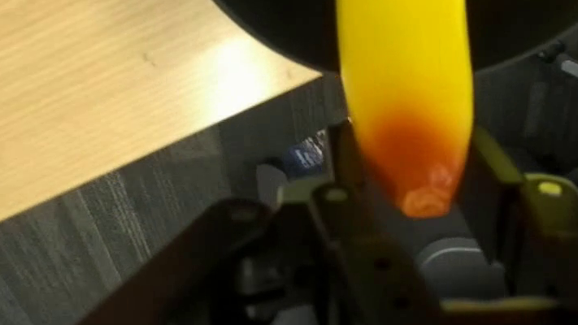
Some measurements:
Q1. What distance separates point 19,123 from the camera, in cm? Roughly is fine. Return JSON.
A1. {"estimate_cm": 28}

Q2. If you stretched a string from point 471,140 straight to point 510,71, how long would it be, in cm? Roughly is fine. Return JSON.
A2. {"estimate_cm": 128}

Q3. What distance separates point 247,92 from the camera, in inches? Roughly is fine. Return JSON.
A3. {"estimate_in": 11}

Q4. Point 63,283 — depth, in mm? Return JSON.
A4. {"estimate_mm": 1618}

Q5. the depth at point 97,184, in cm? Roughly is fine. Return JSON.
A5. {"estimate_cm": 142}

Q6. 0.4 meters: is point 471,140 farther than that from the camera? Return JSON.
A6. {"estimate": false}

